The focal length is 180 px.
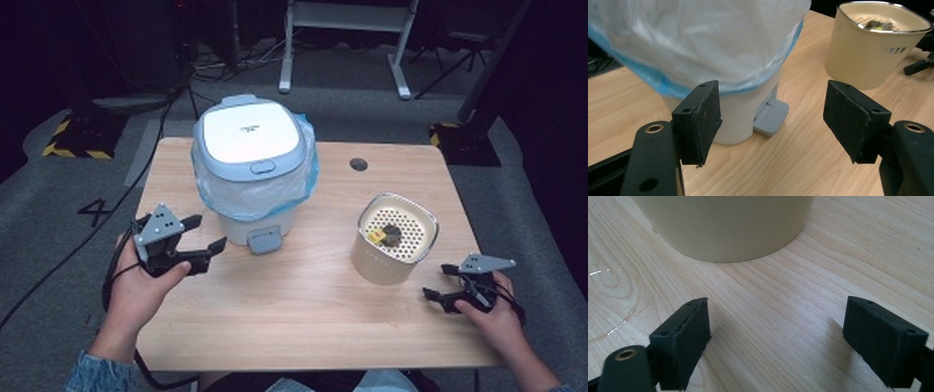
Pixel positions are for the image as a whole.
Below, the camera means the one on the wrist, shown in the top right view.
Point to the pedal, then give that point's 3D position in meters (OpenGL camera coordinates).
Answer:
(771, 117), at (0.017, -0.030, -0.285)

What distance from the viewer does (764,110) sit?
29.3 centimetres

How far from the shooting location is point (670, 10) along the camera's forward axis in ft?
0.393

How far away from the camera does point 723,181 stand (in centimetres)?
24.2

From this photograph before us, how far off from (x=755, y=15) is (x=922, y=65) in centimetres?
44.1

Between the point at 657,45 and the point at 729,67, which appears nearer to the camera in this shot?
the point at 657,45

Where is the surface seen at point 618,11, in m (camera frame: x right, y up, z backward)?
(-0.103, 0.063, -0.127)

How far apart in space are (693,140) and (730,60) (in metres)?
0.092

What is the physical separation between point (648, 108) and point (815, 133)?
0.306 metres

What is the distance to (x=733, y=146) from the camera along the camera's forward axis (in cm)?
27.9

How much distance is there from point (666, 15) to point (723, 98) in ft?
0.320

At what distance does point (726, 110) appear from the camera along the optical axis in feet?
0.709

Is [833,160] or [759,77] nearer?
[759,77]

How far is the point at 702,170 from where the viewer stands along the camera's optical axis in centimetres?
25.3

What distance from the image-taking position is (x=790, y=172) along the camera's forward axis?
25.2cm

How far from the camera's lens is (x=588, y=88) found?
36.3cm

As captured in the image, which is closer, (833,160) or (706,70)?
(706,70)

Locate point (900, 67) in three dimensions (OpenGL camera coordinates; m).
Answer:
(0.347, 0.076, -0.435)
